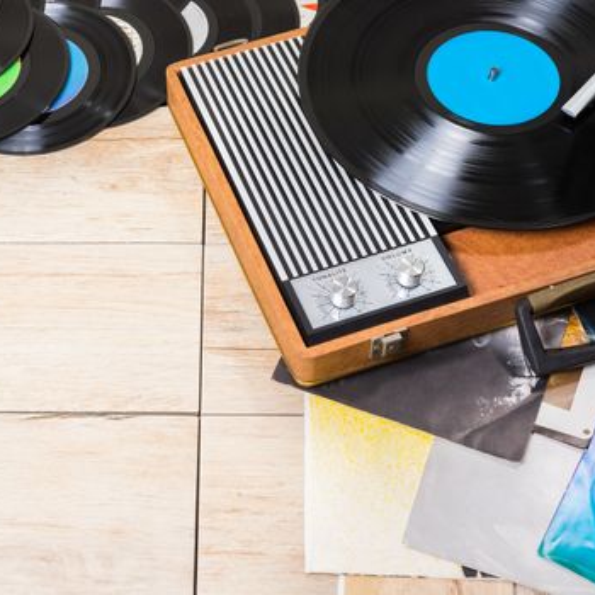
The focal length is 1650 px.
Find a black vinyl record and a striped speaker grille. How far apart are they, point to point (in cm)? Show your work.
Black vinyl record: at (2, 109), depth ≈ 158.0 cm
Striped speaker grille: at (291, 167), depth ≈ 138.3 cm
Difference in the image plane ≈ 27.5 cm
Depth difference = 158.0 − 138.3 = 19.7 cm
Straight-line distance = √(difference in the image plane² + depth difference²) = √(27.5² + 19.7²) = 33.8 cm
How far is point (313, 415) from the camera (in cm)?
137.6
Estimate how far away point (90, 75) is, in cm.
160.8
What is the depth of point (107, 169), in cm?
157.7
